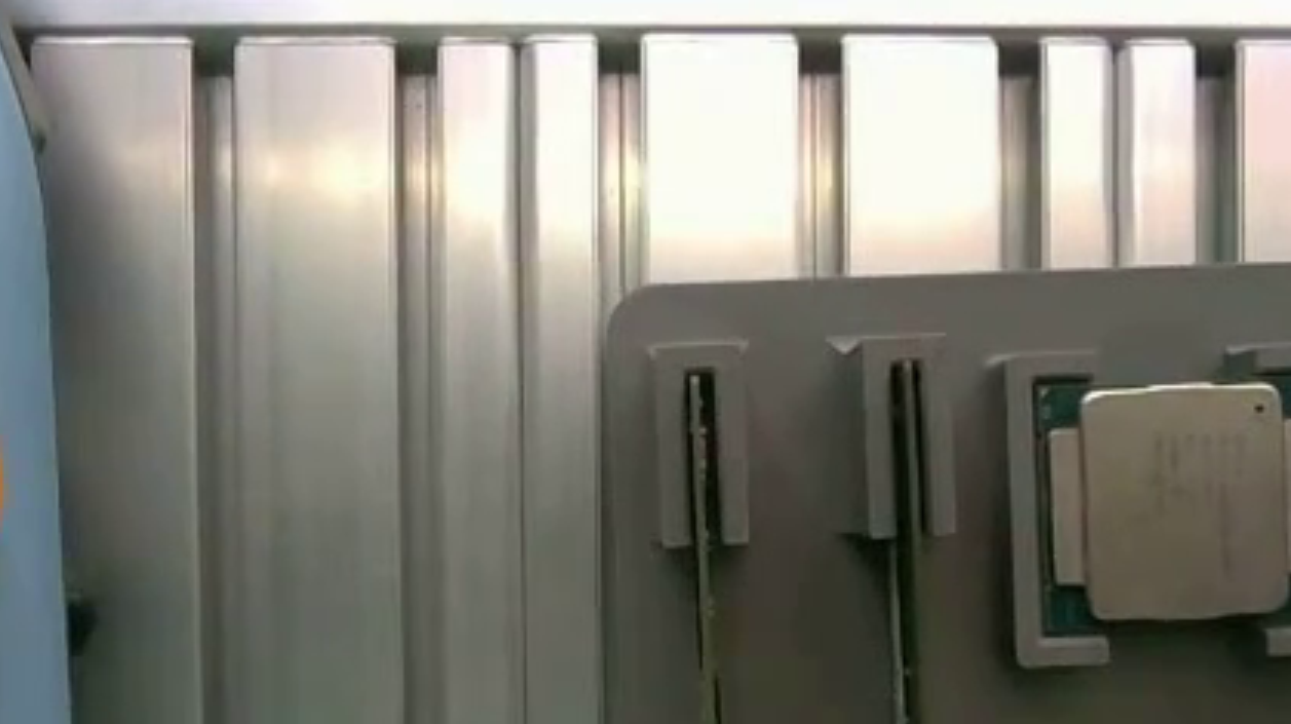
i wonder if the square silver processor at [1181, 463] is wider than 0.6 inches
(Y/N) Y
